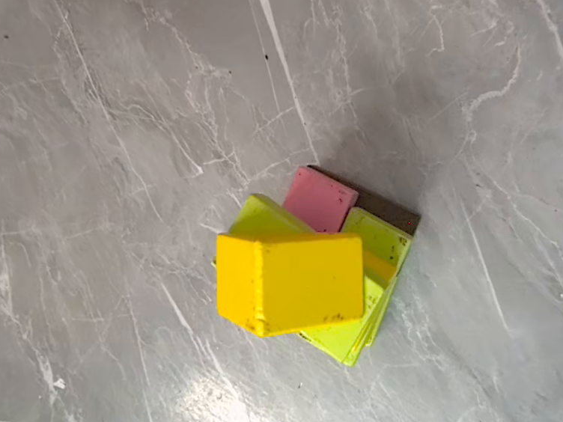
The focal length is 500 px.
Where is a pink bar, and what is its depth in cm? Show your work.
Position in the image: (320, 200)
Endpoints: (290, 188), (345, 216)
Size in the image = sqrt((345 - 290)^2 + (216 - 188)^2) = 62 px
Actual size ≈ 2.8 cm
Distance from the camera = focal length * actual size / size in the image = 500 * 2.8 / 62 = 22.6 cm
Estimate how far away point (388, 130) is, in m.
0.266
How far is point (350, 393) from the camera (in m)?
0.269
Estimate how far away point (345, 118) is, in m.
0.271
